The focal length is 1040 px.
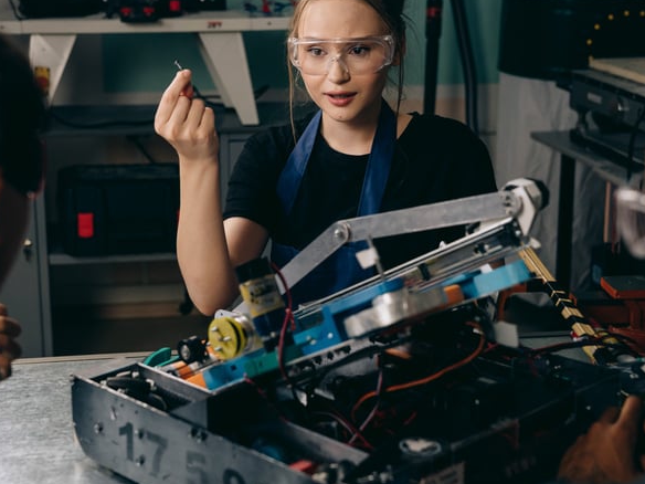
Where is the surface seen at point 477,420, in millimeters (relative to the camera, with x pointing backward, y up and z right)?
(-1246, -214, 186)

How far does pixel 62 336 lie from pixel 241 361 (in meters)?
3.00

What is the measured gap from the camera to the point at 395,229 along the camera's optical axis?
1.25 m

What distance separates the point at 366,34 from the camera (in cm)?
188

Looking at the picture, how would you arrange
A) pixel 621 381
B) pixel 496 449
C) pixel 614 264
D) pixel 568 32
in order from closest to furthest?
1. pixel 496 449
2. pixel 621 381
3. pixel 614 264
4. pixel 568 32

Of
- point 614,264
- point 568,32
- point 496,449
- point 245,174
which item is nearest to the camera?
point 496,449

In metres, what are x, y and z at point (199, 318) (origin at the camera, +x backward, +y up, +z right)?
(-4.36, -0.32, -0.52)

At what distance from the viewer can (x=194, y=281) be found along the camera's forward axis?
175 centimetres

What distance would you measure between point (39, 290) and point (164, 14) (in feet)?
3.55

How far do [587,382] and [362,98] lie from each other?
747 mm

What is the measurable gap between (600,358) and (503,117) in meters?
2.80

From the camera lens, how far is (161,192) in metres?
3.74

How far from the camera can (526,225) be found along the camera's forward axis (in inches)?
46.1

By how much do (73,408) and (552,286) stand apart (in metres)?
0.86

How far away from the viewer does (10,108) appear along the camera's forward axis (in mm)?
890

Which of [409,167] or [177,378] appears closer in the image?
[177,378]

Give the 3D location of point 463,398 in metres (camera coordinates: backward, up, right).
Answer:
(-1.27, -0.19, 0.17)

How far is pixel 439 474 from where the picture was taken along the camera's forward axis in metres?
1.13

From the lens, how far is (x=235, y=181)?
1997 mm

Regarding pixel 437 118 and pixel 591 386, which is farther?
pixel 437 118

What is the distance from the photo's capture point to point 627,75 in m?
3.15

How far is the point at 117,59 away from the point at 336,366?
3057 mm

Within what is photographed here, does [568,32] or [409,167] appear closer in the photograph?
[409,167]
